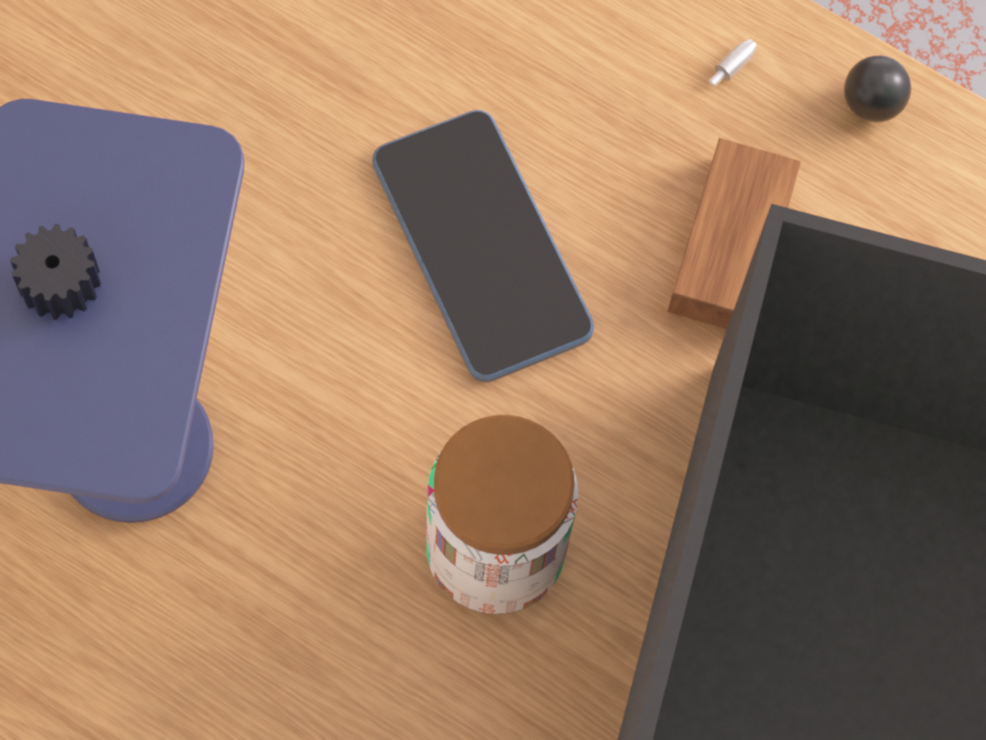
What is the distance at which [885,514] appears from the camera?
1.242 meters

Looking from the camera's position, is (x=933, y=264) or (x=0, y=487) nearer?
(x=933, y=264)

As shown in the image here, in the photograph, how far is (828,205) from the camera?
131.4cm

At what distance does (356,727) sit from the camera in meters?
1.192

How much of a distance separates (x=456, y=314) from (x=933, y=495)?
0.289 meters

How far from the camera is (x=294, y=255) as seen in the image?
4.232 feet

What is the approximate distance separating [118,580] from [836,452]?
40.7cm

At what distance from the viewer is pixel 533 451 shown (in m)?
1.121

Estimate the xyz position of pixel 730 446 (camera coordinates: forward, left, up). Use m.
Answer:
(1.254, -0.135, -0.043)

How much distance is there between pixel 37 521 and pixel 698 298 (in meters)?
0.391

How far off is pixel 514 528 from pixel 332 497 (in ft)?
0.543

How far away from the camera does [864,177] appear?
132.1 centimetres

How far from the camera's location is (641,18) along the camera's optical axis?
4.444 ft

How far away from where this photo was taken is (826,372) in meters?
1.217

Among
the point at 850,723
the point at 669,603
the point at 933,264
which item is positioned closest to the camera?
the point at 669,603

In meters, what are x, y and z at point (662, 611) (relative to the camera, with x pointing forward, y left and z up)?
(1.049, -0.080, -0.114)

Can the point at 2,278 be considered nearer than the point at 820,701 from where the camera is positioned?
Yes
